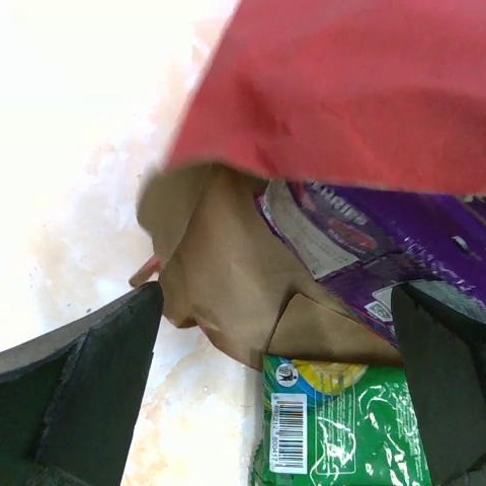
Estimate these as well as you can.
The distance from the fingertips to the teal packet is 9.0cm.
